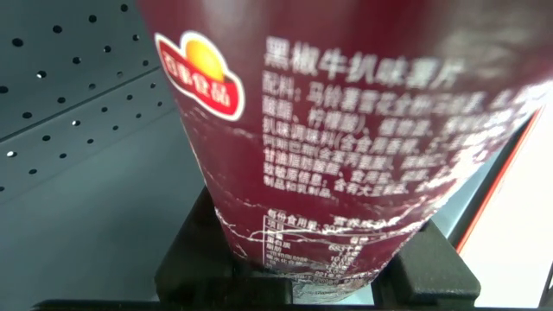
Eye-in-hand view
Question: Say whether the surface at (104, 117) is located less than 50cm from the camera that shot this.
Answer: Yes.

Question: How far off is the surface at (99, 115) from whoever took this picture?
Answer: Maybe 24.4cm.

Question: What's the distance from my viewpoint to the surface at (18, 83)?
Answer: The surface at (18, 83) sits about 19.1cm away.

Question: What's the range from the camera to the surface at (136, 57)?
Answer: 23.9cm, roughly.

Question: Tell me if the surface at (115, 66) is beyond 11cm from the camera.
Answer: Yes.

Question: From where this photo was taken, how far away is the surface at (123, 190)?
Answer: I'd say 29.8cm.

